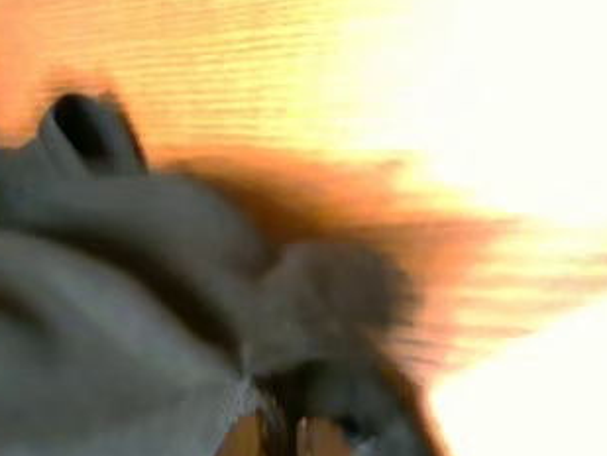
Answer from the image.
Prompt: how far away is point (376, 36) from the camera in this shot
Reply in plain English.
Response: The camera is 9.8 inches from point (376, 36).

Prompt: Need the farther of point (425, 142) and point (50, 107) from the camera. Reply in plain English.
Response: My answer is point (50, 107).

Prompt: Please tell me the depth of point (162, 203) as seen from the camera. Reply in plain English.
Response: I'd say 11.5 inches.

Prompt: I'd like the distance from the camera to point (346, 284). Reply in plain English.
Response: 10.1 inches from the camera.

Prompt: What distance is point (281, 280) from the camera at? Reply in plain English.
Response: Close to 10.3 inches.

